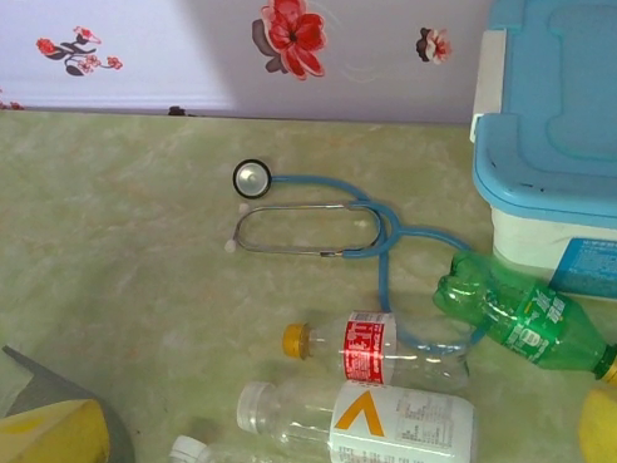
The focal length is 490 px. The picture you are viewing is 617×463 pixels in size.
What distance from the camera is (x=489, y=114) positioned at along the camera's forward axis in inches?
13.18

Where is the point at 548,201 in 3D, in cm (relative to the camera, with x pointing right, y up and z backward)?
(14.7, 1.8, -29.1)

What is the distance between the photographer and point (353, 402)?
367 mm

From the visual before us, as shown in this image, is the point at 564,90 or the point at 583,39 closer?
the point at 564,90

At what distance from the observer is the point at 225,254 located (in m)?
0.544

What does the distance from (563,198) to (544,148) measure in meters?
0.041

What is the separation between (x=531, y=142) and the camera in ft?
1.036

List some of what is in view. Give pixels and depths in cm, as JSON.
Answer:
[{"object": "red-label bottle", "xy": [366, 350], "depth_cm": 38.9}, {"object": "chevron bottle", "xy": [366, 420], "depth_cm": 35.5}, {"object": "box", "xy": [605, 138], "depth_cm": 30.5}, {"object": "green bottle", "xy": [529, 320], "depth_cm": 37.2}]

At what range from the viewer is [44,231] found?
0.621 m

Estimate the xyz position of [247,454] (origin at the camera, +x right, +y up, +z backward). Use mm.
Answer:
(-52, -192, -423)

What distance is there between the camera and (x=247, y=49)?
57.7cm

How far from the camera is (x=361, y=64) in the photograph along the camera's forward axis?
555 millimetres

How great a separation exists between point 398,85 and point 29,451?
0.553 m

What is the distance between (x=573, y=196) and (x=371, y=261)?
23.9cm

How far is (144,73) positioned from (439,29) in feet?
1.262

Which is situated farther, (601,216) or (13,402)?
(13,402)

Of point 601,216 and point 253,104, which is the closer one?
point 601,216

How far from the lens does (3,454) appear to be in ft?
0.238
